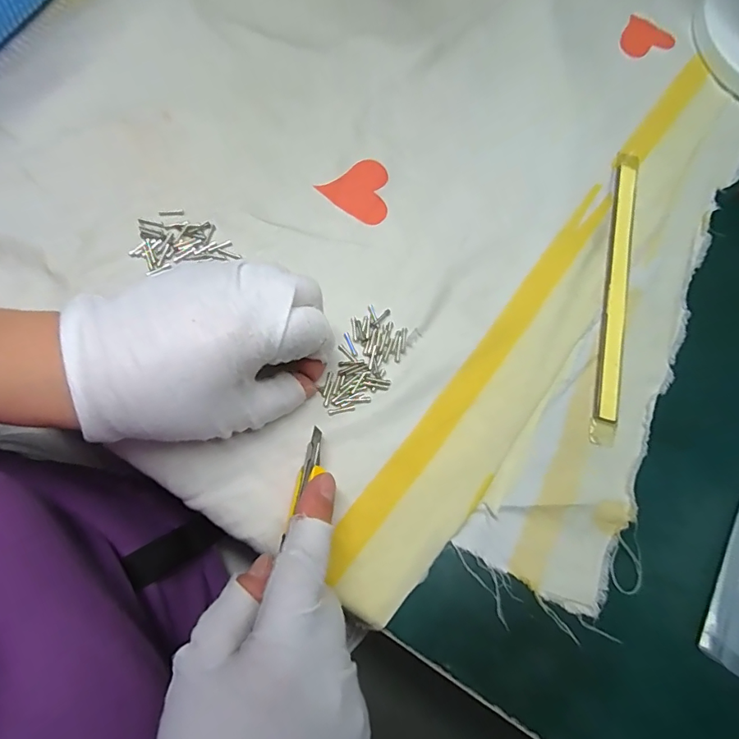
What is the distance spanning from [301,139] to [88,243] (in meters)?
0.147

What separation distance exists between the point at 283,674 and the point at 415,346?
17.3 cm

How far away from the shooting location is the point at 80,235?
26.9 cm

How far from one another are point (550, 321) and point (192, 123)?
261 mm

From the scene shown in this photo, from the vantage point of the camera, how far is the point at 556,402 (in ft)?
0.888

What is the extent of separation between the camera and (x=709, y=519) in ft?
0.865

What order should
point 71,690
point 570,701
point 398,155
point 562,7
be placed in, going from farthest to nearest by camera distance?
1. point 562,7
2. point 398,155
3. point 570,701
4. point 71,690

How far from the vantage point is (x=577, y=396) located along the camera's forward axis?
274 millimetres

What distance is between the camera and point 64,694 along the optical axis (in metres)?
0.175

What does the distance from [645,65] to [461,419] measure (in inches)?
12.31

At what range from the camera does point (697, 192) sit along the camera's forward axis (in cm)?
32.3

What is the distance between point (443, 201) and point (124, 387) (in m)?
0.221

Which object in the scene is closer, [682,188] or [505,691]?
[505,691]

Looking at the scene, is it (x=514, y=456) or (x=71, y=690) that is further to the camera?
(x=514, y=456)

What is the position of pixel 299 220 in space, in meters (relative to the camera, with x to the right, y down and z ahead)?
(-0.044, -0.093, 0.289)

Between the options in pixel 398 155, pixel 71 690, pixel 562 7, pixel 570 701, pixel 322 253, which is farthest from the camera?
pixel 562 7

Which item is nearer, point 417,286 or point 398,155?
point 417,286

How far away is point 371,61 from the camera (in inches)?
13.18

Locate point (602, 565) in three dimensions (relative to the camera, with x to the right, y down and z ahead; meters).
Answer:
(0.124, 0.104, 0.247)

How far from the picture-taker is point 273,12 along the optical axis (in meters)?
0.334

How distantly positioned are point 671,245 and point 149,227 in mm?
334

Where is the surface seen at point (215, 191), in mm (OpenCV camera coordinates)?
(-96, -110, 288)

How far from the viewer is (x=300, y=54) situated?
326 mm
